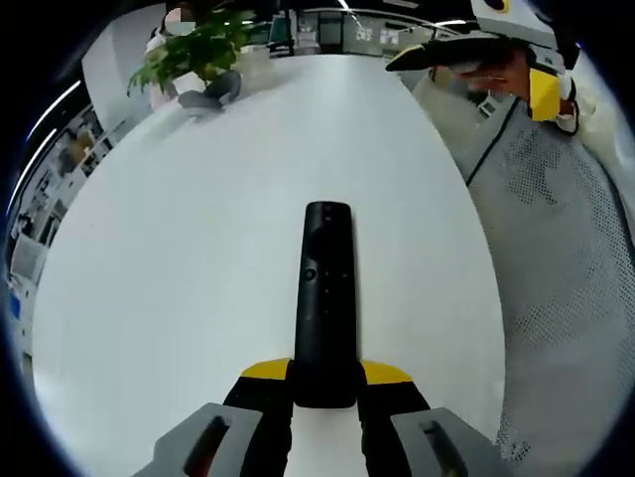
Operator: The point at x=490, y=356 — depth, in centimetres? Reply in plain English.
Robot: The point at x=490, y=356 appears at a camera distance of 11.7 cm.
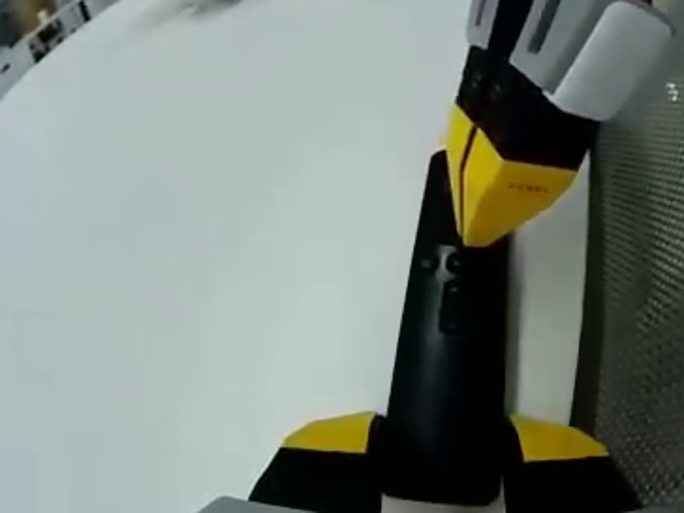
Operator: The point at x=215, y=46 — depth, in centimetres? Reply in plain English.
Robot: The point at x=215, y=46 appears at a camera distance of 36.3 cm.
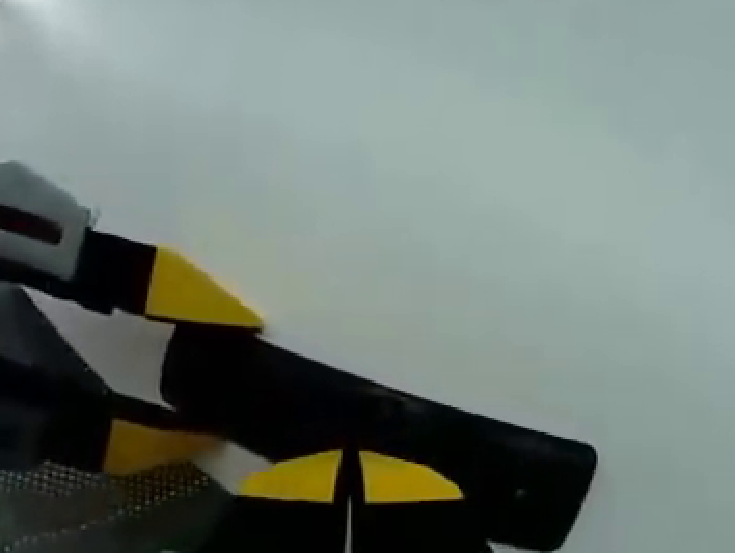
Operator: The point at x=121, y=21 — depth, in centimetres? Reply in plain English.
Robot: The point at x=121, y=21 appears at a camera distance of 23.0 cm.
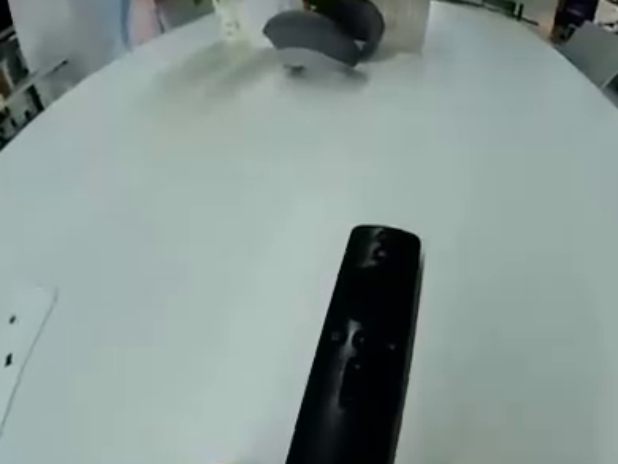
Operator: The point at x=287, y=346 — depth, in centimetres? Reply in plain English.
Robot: The point at x=287, y=346 appears at a camera distance of 14.7 cm.
